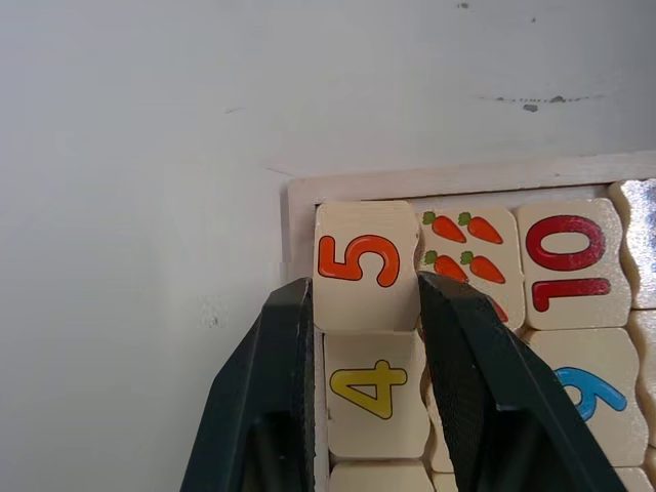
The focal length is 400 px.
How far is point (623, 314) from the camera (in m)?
0.108
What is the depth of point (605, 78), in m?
0.120
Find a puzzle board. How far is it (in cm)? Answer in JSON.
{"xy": [538, 235], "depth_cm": 11.2}
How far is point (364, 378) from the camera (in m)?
0.112
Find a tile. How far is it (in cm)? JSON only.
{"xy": [577, 286], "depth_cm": 11.0}
